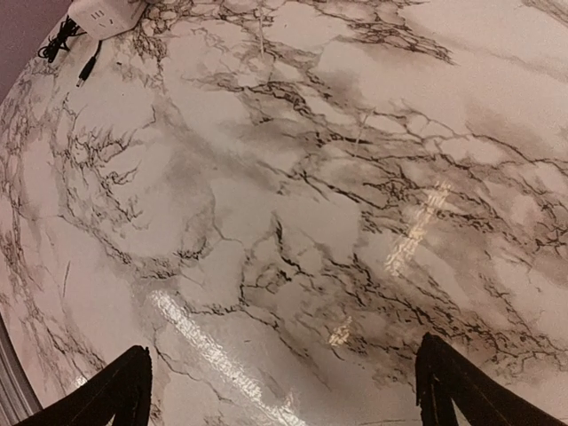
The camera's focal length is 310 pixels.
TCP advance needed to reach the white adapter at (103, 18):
8.5 inches
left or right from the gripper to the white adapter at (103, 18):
left
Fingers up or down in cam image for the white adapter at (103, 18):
up
